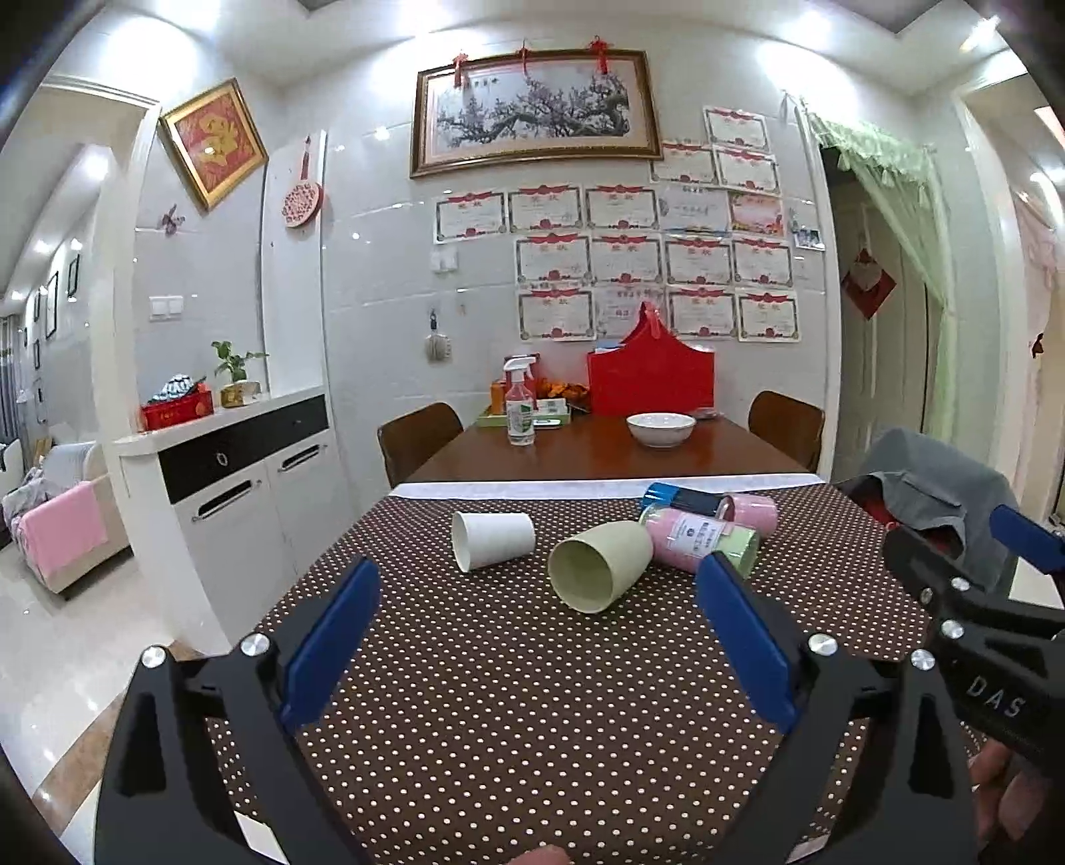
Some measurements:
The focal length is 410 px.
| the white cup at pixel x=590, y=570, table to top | 7.8 centimetres |
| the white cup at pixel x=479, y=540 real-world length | 10.1 centimetres |
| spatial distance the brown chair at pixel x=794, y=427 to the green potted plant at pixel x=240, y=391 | 172.0 centimetres |
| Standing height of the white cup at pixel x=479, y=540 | 6.8 centimetres |
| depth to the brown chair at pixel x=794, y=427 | 100.7 centimetres |
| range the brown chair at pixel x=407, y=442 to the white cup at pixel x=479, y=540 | 64.7 centimetres |
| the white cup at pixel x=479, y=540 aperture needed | 5.9 centimetres |
